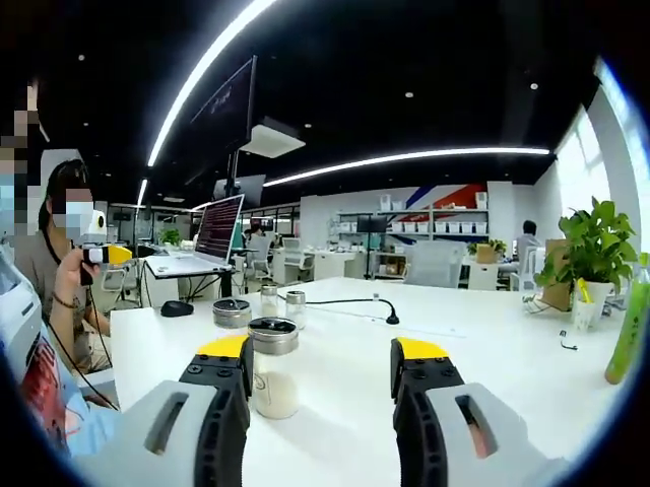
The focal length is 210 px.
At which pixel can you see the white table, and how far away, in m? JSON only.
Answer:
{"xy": [488, 355], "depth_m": 0.280}

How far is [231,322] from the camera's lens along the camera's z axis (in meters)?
0.245

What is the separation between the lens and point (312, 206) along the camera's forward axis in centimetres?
561.5

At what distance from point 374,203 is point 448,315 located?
5.168 meters

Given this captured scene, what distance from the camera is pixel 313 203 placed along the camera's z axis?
18.410 ft

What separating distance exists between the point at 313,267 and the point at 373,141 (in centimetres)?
253.4

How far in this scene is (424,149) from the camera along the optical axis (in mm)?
3250

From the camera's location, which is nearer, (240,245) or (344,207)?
(240,245)

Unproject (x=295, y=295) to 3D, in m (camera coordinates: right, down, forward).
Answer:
(-0.065, 0.124, 0.485)

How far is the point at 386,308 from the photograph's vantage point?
2.159 feet

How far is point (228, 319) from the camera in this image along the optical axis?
244 millimetres

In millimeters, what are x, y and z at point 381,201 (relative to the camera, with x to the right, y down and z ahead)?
(1518, -1077, 5380)

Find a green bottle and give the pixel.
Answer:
[625,335]

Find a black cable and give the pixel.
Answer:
(393, 317)

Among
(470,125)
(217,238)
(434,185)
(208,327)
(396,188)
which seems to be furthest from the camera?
(396,188)

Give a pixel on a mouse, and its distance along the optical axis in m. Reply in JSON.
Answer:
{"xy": [176, 308], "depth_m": 0.458}

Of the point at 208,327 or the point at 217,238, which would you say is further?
the point at 217,238

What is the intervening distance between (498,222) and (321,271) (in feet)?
13.120

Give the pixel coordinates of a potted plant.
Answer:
(591,254)

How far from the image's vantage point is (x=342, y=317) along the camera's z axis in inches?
22.99

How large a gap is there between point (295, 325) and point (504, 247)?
3.279 meters

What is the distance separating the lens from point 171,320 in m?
0.422

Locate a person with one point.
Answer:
[61,274]
